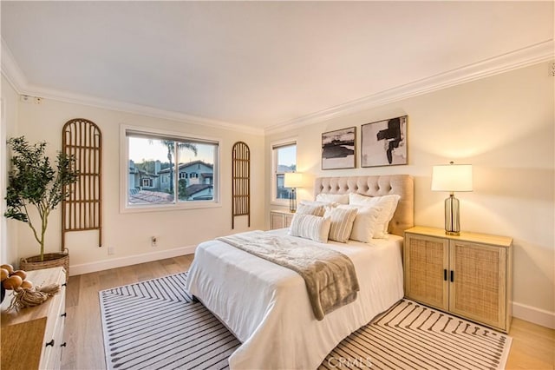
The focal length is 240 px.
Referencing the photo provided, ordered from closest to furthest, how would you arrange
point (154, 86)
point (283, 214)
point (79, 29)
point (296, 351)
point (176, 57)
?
point (296, 351) < point (79, 29) < point (176, 57) < point (154, 86) < point (283, 214)

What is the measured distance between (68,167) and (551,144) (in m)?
5.41

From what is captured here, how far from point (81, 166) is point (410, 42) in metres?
4.29

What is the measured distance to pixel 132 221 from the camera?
12.8ft

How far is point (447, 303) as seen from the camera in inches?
94.7

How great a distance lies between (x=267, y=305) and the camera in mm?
1634

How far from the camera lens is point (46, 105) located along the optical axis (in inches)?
128

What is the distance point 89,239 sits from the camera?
354 centimetres

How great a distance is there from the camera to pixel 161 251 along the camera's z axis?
416 centimetres

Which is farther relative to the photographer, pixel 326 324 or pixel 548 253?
pixel 548 253

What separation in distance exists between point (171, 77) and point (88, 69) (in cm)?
82

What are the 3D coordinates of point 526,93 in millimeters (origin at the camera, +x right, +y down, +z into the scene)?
(2374, -871, 2316)

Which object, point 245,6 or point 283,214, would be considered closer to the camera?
point 245,6

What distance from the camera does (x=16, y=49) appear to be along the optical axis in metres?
2.25

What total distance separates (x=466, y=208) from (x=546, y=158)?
77 centimetres

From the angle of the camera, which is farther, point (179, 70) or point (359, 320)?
point (179, 70)

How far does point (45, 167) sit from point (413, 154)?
14.9 feet

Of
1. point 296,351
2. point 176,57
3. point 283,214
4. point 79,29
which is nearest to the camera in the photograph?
point 296,351

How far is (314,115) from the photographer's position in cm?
423

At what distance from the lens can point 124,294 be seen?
2826 millimetres

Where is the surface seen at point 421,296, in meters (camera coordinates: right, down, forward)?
(1.53, 1.19, 2.59)

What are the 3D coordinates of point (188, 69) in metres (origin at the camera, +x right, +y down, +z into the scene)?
(-0.97, -1.25, 2.64)

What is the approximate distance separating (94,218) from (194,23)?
10.4 feet
